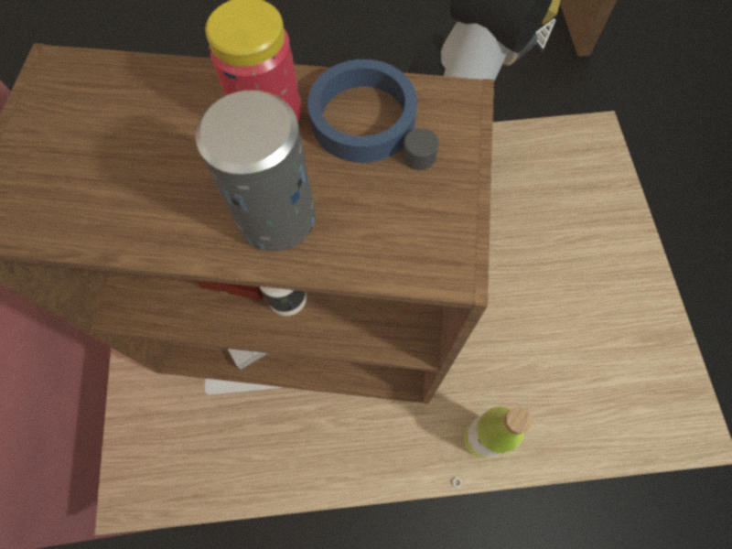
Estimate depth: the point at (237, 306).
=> 672mm
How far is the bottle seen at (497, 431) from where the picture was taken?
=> 680mm
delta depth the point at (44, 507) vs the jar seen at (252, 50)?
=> 488mm
